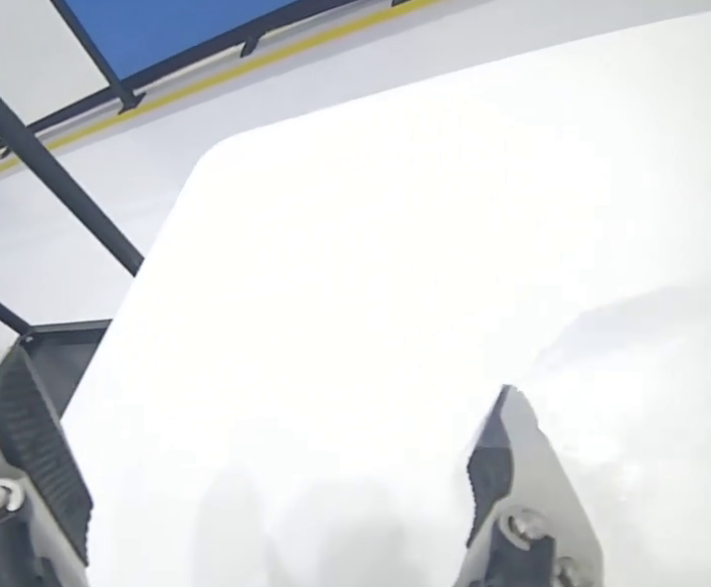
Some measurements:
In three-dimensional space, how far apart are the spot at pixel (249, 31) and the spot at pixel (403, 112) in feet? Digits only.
7.4

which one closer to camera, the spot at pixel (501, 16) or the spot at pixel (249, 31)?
spot at pixel (501, 16)

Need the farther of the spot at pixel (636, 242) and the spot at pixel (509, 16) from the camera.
spot at pixel (509, 16)

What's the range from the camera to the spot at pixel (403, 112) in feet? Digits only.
1.1

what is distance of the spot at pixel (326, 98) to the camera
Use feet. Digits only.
5.6

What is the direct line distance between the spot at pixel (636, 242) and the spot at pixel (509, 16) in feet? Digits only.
5.6

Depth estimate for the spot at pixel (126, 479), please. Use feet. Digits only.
0.7

